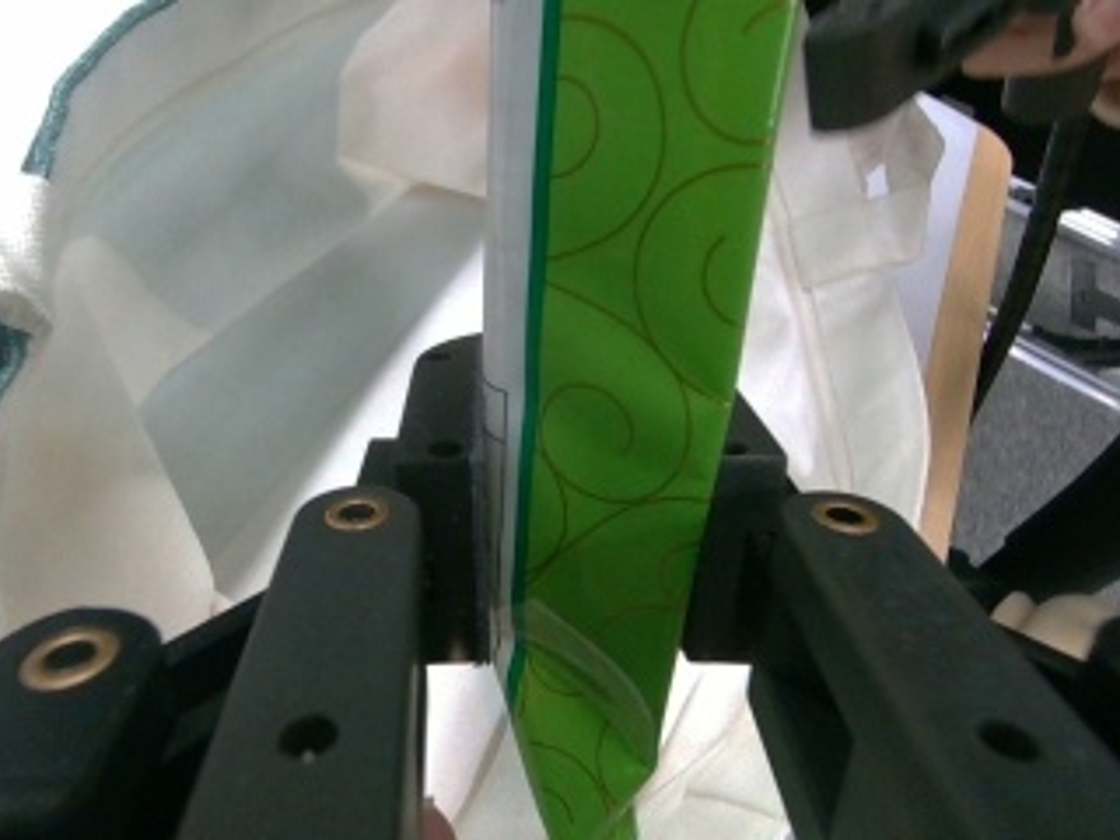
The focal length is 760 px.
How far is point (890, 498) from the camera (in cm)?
20.5
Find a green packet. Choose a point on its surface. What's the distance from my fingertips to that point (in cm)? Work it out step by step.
Where the fingertips would meet: at (540, 387), depth ≈ 10.8 cm
Green packet: at (635, 78), depth ≈ 6.2 cm
Ahead = object depth - fingertip depth = 6.2 - 10.8 = -4.6 cm
Right of the fingertips ≈ 0.6 cm
Down from the fingertips ≈ -2.3 cm
Distance = √(ahead² + right² + down²) = √((-4.6)² + 0.6² + (-2.3)²) = 5.2 cm
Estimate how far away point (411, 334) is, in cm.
26.5
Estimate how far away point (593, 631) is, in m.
0.087
